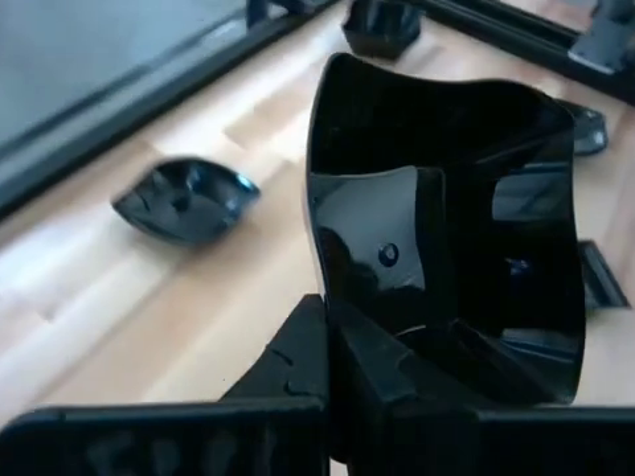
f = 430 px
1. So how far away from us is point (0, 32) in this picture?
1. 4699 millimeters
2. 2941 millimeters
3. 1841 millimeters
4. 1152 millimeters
3
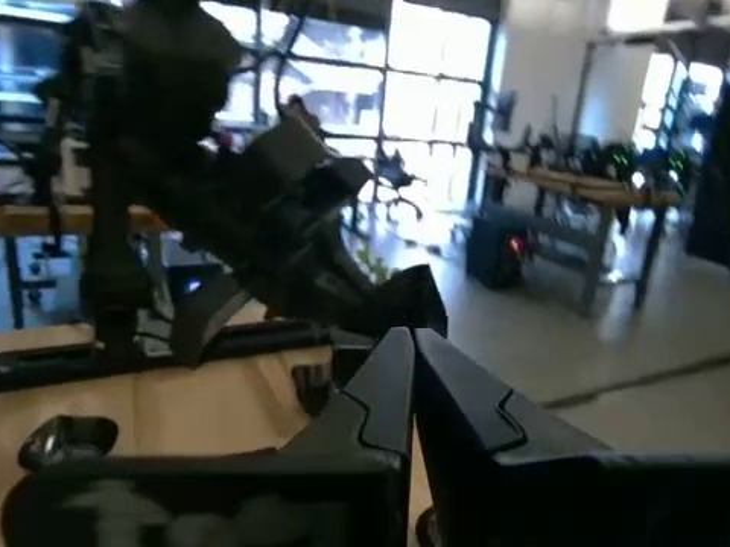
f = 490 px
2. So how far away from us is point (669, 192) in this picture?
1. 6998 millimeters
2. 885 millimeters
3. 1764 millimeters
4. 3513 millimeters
4
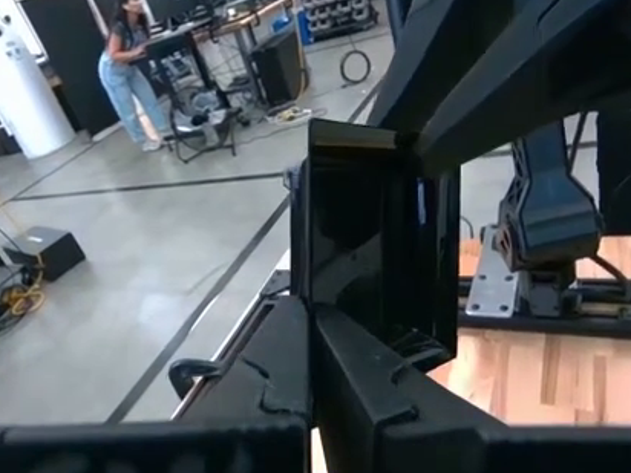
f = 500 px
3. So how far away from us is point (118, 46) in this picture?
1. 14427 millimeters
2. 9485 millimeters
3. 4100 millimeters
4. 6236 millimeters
3
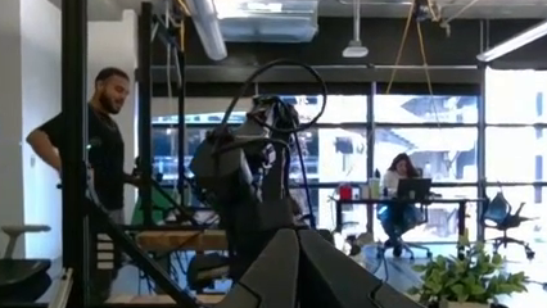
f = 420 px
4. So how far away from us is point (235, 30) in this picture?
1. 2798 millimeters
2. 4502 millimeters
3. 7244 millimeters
2
